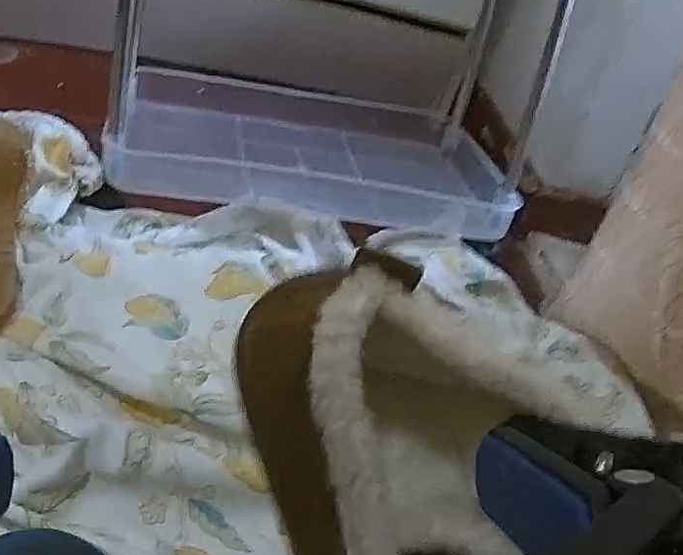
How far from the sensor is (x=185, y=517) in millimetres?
368

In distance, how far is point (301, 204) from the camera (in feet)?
1.780

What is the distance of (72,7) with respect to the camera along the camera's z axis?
2.271ft

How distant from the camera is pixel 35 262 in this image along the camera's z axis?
453 millimetres

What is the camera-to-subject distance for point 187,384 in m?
0.442

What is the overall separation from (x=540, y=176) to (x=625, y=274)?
0.832ft

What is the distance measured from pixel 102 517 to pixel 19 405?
7.2 cm

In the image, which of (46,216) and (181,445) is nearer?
(181,445)

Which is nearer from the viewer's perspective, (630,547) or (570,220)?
(630,547)

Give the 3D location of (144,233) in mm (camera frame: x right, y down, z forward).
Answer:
(-143, -32, 523)

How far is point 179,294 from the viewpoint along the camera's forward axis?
1.601 ft

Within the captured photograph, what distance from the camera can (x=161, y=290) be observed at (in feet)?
1.596

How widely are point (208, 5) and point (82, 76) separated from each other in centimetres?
14.9

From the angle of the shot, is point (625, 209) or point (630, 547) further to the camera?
point (625, 209)

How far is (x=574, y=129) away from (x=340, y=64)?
0.260m

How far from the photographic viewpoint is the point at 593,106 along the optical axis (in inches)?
25.34

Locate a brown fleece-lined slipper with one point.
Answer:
(375, 400)

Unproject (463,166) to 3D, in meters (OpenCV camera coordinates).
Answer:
(0.115, -0.102, 0.675)
